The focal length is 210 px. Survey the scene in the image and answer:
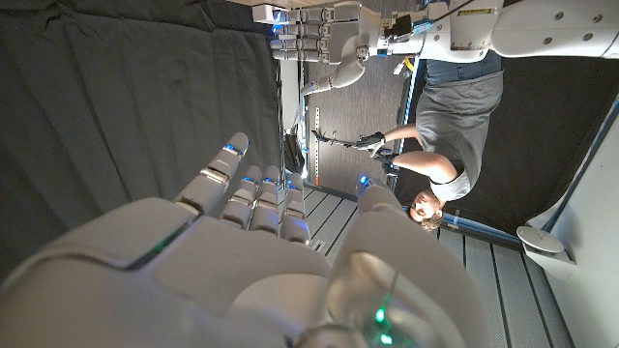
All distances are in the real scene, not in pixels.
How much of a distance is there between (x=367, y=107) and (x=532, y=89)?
103.2cm

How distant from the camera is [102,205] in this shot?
0.684m

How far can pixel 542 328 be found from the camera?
1.369 metres

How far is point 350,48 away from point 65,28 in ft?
2.198

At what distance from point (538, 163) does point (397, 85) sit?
1.089 m

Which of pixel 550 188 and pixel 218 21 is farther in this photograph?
pixel 550 188

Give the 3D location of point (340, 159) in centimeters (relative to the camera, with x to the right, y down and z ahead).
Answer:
(37.6, -18.8, 225.8)

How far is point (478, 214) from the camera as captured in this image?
6.122ft

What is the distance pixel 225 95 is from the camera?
89.2 centimetres

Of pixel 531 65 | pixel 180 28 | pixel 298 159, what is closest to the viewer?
pixel 180 28

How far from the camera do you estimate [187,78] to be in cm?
76.0

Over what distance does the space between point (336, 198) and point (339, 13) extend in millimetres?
2142

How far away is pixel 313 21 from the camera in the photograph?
16.10 inches

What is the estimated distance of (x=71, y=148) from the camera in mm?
585

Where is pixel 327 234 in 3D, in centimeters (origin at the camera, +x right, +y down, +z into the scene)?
(21.0, 48.3, 202.6)

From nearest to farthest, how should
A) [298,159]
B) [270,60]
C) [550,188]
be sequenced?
[270,60]
[550,188]
[298,159]

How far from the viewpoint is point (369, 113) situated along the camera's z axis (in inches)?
74.30

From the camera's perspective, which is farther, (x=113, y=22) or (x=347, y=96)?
(x=347, y=96)

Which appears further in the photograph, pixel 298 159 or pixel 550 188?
pixel 298 159

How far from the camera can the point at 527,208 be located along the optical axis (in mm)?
1649

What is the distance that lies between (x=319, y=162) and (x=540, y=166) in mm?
1747

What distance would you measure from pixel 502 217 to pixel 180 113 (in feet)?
7.763

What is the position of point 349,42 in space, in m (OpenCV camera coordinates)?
(0.082, -0.235, 0.396)
